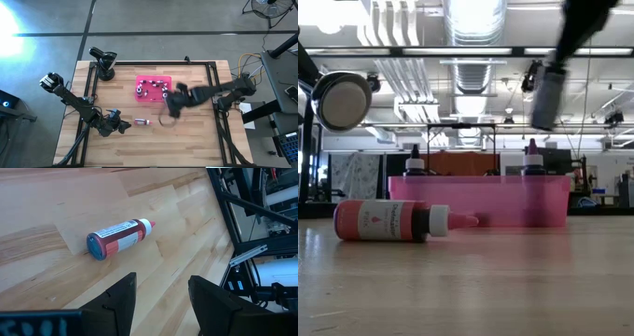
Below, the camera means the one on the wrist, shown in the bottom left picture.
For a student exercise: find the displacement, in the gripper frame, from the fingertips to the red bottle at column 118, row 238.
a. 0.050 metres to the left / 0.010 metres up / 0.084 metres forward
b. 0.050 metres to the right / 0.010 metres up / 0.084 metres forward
a

